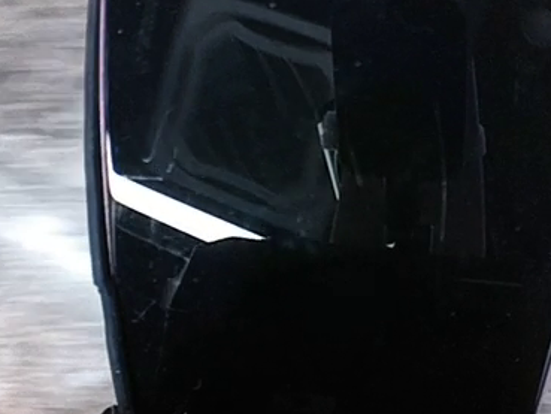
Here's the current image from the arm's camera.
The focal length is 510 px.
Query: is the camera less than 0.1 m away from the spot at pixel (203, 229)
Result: yes
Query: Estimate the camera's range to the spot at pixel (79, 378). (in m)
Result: about 0.117 m
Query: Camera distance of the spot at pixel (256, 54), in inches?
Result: about 2.9 in
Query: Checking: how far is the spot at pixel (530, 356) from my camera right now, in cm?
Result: about 8.0 cm
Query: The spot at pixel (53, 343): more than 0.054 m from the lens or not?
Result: yes
